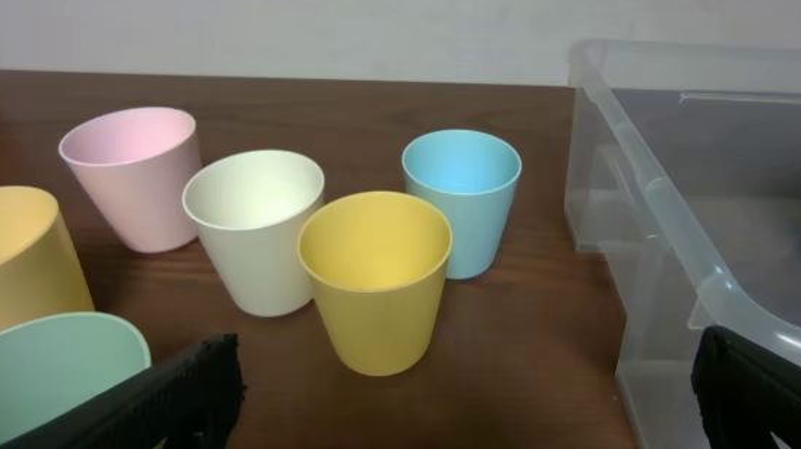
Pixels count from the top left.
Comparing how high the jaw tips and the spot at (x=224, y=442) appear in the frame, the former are higher.
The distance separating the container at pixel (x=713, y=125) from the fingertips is 0.356 m.
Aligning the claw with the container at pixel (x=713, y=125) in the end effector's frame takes 0.202 m right and 0.049 m down.
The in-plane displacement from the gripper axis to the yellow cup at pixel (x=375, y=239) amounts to 0.048 m left and 0.078 m down.
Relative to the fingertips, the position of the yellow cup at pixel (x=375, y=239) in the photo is higher.
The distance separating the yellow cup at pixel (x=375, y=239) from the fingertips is 0.190 m.
